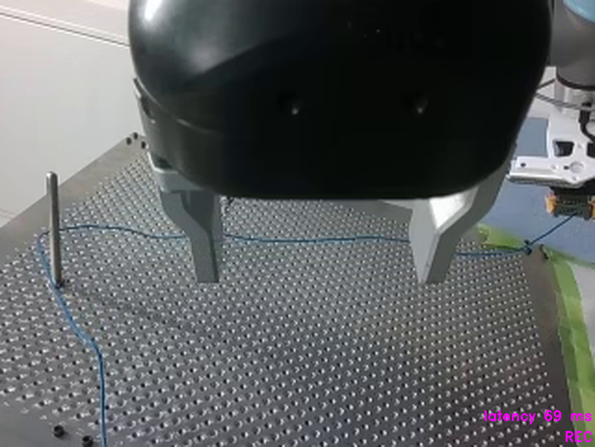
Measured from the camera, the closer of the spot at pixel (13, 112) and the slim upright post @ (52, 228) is the slim upright post @ (52, 228).
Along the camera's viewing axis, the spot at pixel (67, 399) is 0.563 meters out.
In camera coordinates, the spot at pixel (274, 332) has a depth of 0.710 meters.
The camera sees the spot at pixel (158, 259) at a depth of 0.790 meters.
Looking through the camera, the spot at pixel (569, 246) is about 1.089 meters away.
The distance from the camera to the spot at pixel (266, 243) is 0.882 meters.
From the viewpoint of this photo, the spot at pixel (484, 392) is 0.696 meters away.
